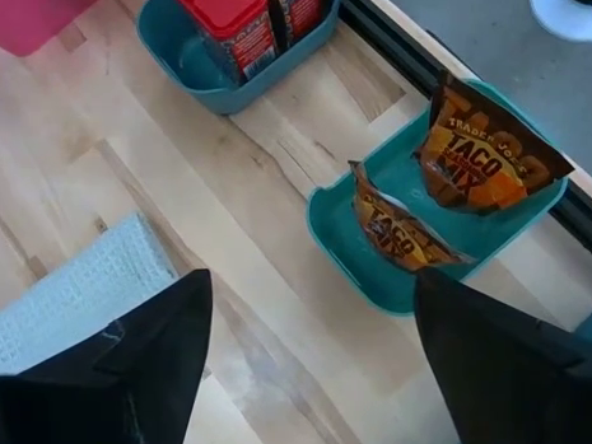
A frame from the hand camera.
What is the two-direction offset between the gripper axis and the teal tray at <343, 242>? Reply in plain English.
To center the teal tray at <343, 242> on the tool axis, the gripper moves 3.6cm to the right and 7.4cm down.

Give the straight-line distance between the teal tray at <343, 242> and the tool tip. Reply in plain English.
The gap between the jaw tips and the teal tray at <343, 242> is about 21.8cm.

